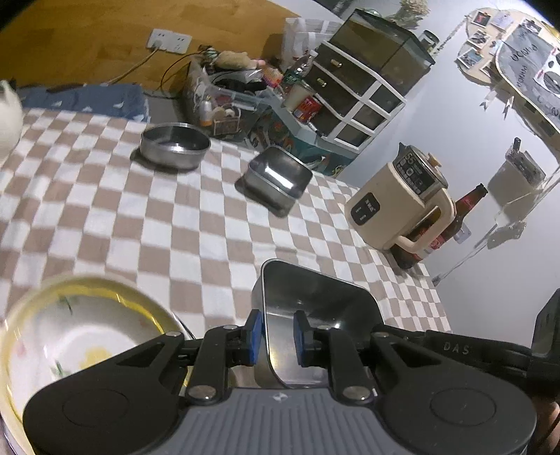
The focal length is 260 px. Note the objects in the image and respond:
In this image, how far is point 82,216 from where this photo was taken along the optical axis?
0.831ft

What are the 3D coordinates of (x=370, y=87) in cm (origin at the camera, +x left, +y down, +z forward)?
(-27.4, -51.0, 63.5)

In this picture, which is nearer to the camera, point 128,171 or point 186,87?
point 128,171

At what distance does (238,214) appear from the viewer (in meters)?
0.40

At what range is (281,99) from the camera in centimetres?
80.8

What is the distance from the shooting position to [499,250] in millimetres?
555

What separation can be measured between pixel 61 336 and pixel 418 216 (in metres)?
0.58

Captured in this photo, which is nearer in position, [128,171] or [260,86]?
[128,171]

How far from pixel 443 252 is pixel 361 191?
39.7 cm

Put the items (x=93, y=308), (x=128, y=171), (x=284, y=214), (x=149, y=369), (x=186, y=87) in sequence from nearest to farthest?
(x=149, y=369), (x=93, y=308), (x=128, y=171), (x=284, y=214), (x=186, y=87)

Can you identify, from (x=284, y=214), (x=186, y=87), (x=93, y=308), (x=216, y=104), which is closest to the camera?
(x=93, y=308)

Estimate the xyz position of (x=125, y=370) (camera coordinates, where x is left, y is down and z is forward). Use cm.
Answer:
(4.7, 3.4, 6.4)

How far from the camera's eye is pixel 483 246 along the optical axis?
0.60 metres

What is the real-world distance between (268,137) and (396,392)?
36.55 inches

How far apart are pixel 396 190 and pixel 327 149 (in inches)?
18.02

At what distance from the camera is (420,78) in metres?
0.66

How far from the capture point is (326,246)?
46.4cm

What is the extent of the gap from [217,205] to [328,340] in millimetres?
327

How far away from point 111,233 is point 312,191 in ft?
1.33

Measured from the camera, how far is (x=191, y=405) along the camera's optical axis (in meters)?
0.06

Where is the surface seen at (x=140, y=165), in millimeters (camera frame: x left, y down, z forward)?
(213, -142, 344)

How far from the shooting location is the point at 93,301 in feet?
0.57

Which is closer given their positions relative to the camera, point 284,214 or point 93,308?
point 93,308
